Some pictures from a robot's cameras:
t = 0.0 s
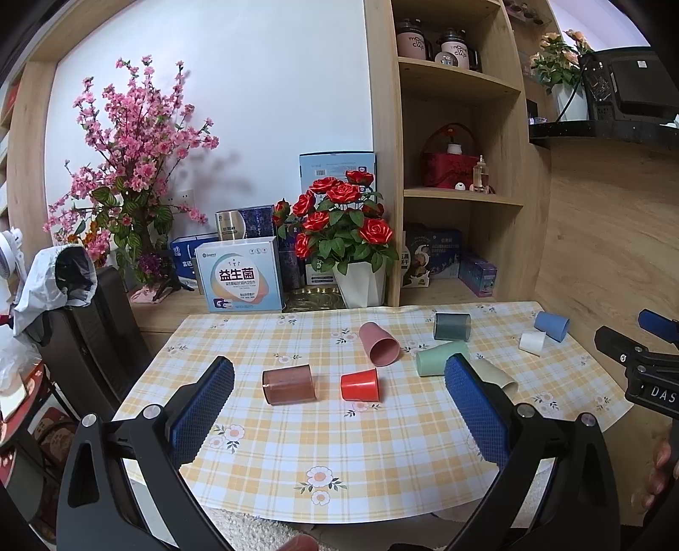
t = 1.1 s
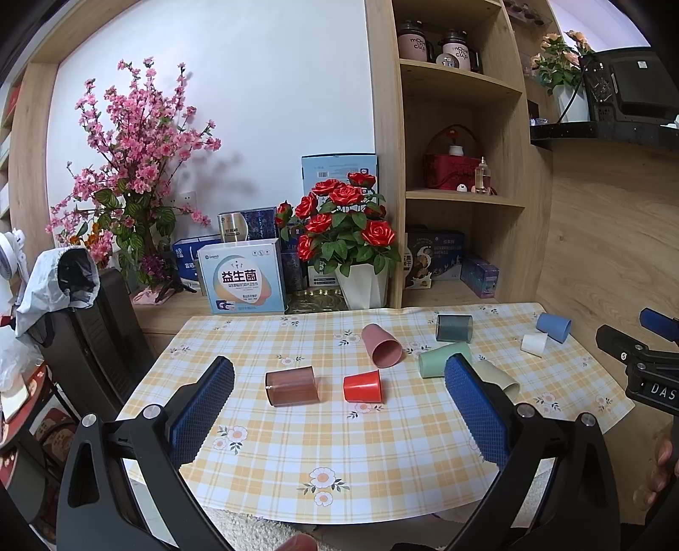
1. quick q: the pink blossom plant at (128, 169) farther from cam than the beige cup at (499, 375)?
Yes.
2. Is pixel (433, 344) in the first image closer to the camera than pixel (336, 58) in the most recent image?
Yes.
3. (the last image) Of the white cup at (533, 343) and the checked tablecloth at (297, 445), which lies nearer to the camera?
The checked tablecloth.
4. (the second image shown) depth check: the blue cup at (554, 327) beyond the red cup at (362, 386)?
Yes.
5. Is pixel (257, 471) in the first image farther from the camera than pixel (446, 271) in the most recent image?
No.
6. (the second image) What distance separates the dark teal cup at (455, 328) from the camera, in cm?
~60.0cm.
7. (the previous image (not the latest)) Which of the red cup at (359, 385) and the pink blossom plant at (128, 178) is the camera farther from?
The pink blossom plant.
